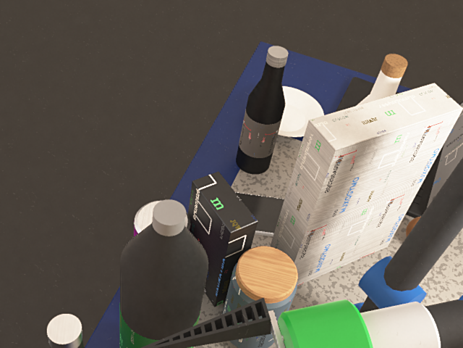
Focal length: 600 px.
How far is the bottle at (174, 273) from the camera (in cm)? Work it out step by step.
Actual size ≈ 8.4 cm
Edge pixels: (120, 273), (207, 273)
Apparent size = 207 − 120 = 87 px
Depth = focal length × actual size / apparent size = 600 × 8.4 / 87 = 57.9 cm
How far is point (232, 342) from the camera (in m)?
0.791
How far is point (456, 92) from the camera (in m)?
2.458
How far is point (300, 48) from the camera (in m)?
2.520
